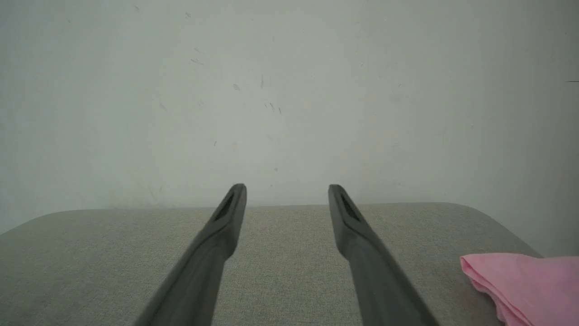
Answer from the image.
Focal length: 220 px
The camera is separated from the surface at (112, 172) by 63.1 cm.
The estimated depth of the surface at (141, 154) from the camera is 60.0 cm.
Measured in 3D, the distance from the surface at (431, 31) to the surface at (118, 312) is 68.0 cm.
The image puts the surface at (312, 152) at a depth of 55.2 cm.
